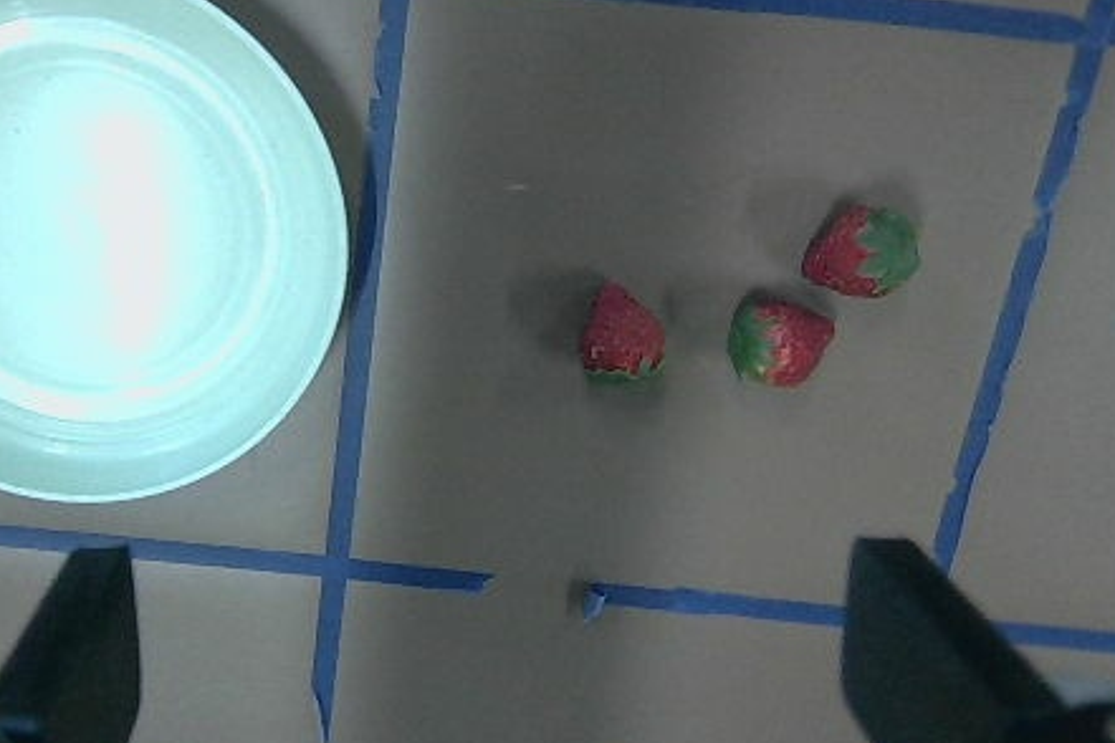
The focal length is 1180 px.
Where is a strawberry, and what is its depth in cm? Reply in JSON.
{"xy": [863, 256], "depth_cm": 39.9}
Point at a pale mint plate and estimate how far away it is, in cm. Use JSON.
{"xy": [64, 226], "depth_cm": 42.6}
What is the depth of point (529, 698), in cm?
49.6
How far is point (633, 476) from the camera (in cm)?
46.1
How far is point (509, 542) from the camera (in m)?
0.471
